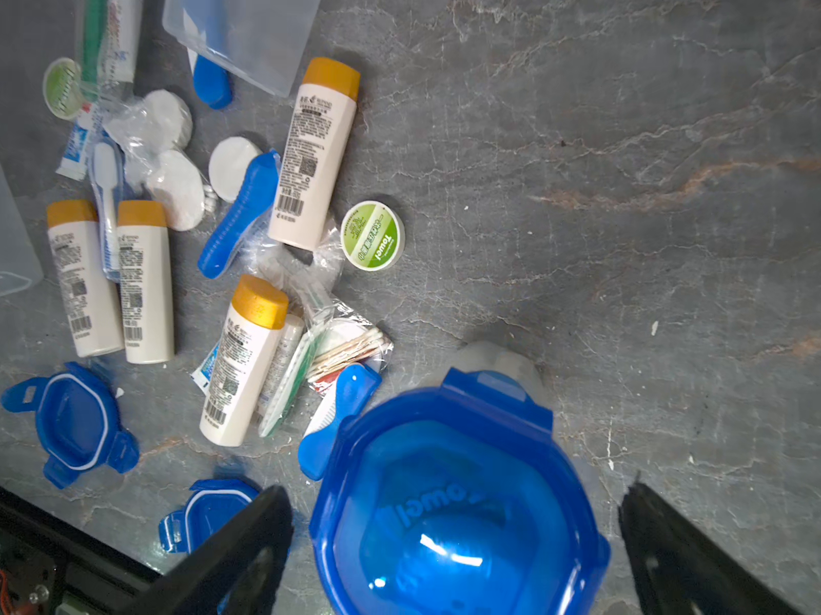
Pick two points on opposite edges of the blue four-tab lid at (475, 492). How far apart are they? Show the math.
Physical span ≈ 7.9 cm
Endpoints: (319, 492), (584, 492)
Apparent span = 584 - 319 = 265 px
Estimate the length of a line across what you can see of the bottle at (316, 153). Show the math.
Physical span ≈ 3.7 cm
Endpoints: (286, 146), (341, 160)
Apparent span = sqrt((341 - 286)^2 + (160 - 146)^2) = 57 px
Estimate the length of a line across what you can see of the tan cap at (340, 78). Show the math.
Physical span ≈ 3.6 cm
Endpoints: (307, 68), (359, 85)
Apparent span = sqrt((359 - 307)^2 + (85 - 68)^2) = 55 px
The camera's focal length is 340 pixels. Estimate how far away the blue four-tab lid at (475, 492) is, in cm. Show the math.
Distance from the camera = focal length * physical span / apparent span = 340 * 7.9 / 265 = 10.1 cm
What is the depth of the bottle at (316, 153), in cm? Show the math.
Distance from the camera = focal length * physical span / apparent span = 340 * 3.7 / 57 = 22.1 cm
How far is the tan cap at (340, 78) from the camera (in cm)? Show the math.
Distance from the camera = focal length * physical span / apparent span = 340 * 3.6 / 55 = 22.3 cm
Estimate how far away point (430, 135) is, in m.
0.241
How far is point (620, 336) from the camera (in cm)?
22.5
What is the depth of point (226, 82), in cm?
26.2
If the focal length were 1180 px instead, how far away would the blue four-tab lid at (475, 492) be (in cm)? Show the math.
Distance from the camera = focal length * physical span / apparent span = 1180 * 7.9 / 265 = 35.2 cm
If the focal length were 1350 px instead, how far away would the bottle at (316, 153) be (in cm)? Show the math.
Distance from the camera = focal length * physical span / apparent span = 1350 * 3.7 / 57 = 87.6 cm
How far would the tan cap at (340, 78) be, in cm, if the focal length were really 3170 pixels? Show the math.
Distance from the camera = focal length * physical span / apparent span = 3170 * 3.6 / 55 = 207.5 cm
